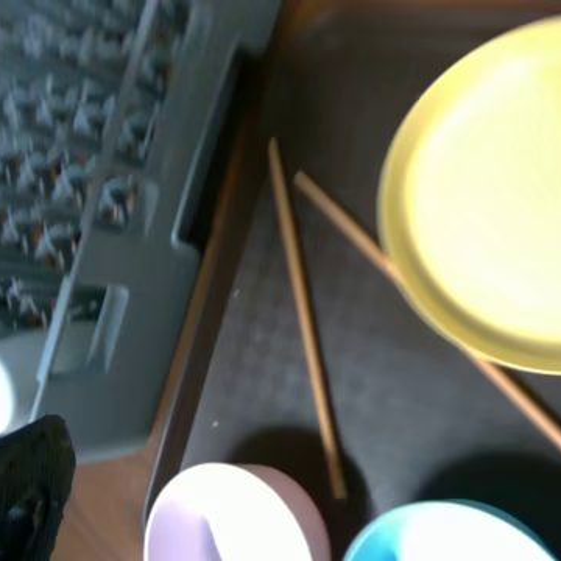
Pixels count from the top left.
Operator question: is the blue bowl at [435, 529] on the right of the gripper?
yes
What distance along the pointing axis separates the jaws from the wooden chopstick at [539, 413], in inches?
5.5 in or so.
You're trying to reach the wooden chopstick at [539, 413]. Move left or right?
My answer: right.
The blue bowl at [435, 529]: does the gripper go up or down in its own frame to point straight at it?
To aim directly at the blue bowl at [435, 529], the end effector must shift, in its own frame, down.
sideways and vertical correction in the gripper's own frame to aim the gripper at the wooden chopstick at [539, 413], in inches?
Shift 4.6 in to the right and 4.1 in down.
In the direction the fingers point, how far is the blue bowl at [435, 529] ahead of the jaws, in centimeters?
I'd say 11.8 cm.
